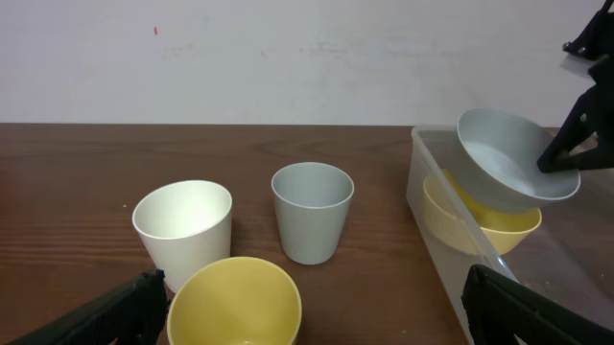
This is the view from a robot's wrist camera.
### What is the depth value of the surface at (416, 51), in inches?
21.1 inches

### What is the depth value of the surface at (404, 188), in inches?
17.3 inches

### What depth does the camera see the surface at (361, 241) at, in inches?
13.6 inches

### How far does the surface at (129, 286) lie from the point of view of this shot, in inches?
3.1 inches

### Can you see whether the surface at (275, 113) or the surface at (438, 291) is farther from the camera?
the surface at (275, 113)

### What is the direct line distance between the surface at (361, 241) and the surface at (129, 286), in inches?
11.4 inches

### the camera and the surface at (600, 162) more than 18 inches apart? Reply YES or NO.
NO

